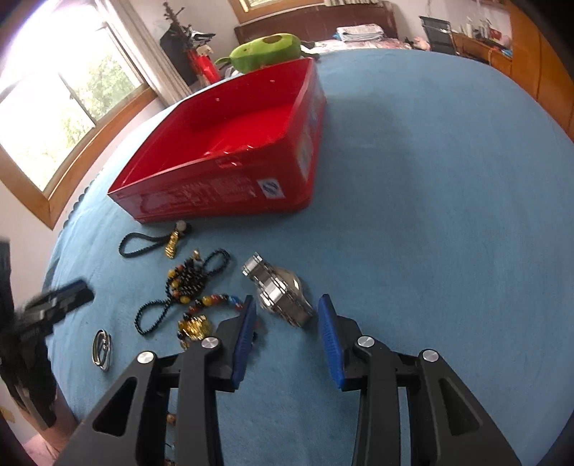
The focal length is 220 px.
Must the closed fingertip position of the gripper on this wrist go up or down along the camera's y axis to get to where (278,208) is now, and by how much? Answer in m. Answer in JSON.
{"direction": "up", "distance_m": 0.066}

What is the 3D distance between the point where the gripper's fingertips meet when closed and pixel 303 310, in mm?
10

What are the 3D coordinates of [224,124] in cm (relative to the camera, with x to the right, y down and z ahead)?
(-10.6, -20.4, 32.5)

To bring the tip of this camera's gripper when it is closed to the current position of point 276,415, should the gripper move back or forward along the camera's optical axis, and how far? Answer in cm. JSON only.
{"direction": "back", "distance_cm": 2.0}

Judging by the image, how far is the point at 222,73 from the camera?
77.36 inches

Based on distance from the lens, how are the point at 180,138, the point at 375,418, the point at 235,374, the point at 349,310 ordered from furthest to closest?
the point at 180,138 → the point at 349,310 → the point at 235,374 → the point at 375,418

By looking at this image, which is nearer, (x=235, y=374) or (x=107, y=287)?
(x=235, y=374)

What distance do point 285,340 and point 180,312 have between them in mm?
97

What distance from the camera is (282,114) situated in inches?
11.00

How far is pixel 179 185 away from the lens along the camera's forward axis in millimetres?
171

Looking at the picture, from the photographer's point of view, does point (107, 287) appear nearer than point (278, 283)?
No

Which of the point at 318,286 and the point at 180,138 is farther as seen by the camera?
the point at 180,138

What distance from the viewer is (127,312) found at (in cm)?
18.9

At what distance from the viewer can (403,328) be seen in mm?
113

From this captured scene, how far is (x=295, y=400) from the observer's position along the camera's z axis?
11.2cm

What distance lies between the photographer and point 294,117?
0.14 metres

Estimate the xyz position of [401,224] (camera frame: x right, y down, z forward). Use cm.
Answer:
(8.5, -1.5, 14.6)

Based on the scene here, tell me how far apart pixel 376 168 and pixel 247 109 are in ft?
0.84

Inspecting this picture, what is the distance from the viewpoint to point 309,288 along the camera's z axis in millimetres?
146

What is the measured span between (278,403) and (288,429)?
20mm

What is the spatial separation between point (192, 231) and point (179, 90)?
2.15 meters

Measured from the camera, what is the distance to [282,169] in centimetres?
14.2

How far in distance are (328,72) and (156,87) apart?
6.315 feet

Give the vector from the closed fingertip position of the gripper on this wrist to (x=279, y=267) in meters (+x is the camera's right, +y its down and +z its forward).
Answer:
(-0.006, -0.020, 0.027)

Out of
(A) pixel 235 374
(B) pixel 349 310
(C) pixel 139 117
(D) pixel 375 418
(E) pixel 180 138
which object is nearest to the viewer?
(D) pixel 375 418

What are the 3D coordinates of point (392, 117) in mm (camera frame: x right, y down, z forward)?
(126, -151, 208)

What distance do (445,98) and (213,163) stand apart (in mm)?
330
